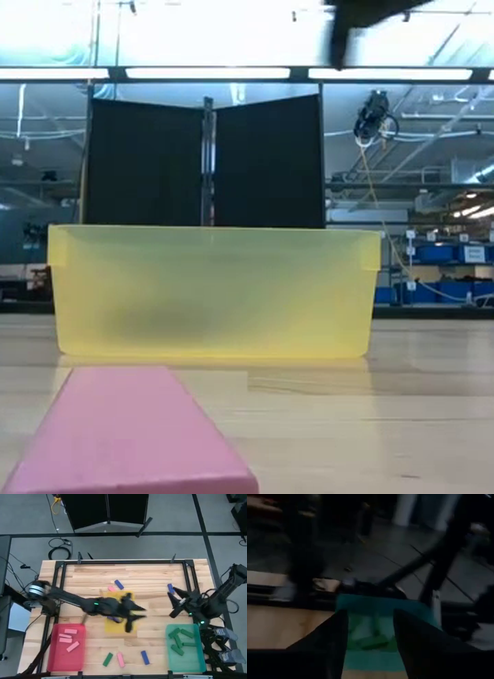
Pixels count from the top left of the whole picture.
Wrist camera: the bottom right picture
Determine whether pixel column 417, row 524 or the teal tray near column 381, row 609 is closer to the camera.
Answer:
I'd say the teal tray near column 381, row 609.
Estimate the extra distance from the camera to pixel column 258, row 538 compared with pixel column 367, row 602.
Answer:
Something like 100.4 in.
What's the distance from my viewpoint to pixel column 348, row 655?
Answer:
Close to 13.6 in.
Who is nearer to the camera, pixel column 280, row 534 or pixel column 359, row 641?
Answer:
Pixel column 359, row 641.
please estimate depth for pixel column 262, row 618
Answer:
About 15.5 in.
